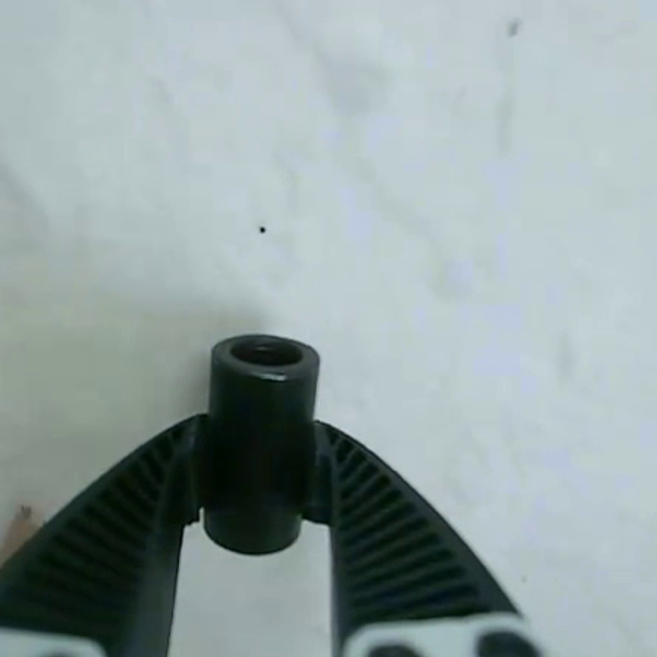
<question>Length of the black sleeve @ [261, 426] in inches? Number only.</question>
<answer>1.6</answer>
